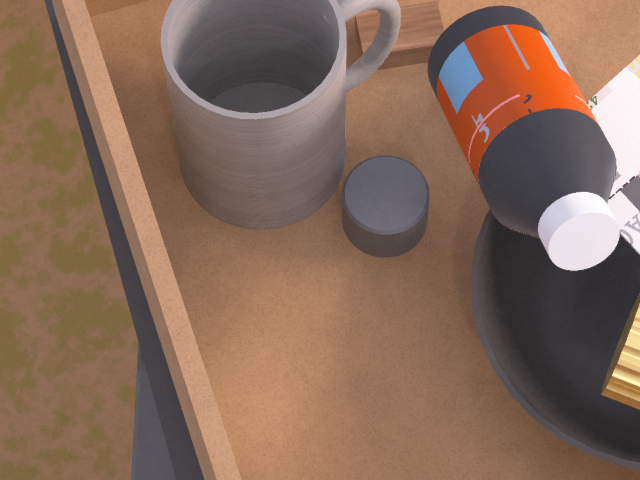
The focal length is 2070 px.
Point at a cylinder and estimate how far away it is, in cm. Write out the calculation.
Location: (385, 206)
Edges: (386, 155), (386, 257)
Span in pixels = 257 - 155 = 102 px
Real span: about 4.8 cm
Distance = focal length * real span / span in pixels = 2070 * 4.8 / 102 = 97.4 cm
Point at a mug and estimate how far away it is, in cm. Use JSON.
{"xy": [259, 76], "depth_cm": 100.0}
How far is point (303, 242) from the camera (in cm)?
97.4
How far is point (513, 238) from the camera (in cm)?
94.5
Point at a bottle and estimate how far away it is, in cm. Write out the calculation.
Location: (527, 133)
Edges: (471, 169), (589, 110)
Span in pixels = sqrt((589 - 471)^2 + (169 - 110)^2) = 132 px
Real span: about 5.5 cm
Distance = focal length * real span / span in pixels = 2070 * 5.5 / 132 = 86.2 cm
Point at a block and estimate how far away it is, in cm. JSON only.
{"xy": [410, 35], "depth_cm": 100.1}
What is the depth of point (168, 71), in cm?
88.4
